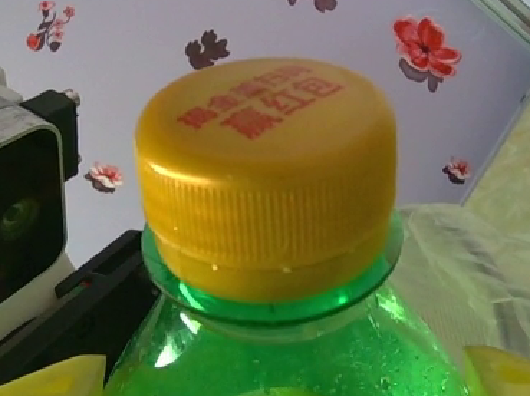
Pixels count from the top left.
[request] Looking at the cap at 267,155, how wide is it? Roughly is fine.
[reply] 33 mm
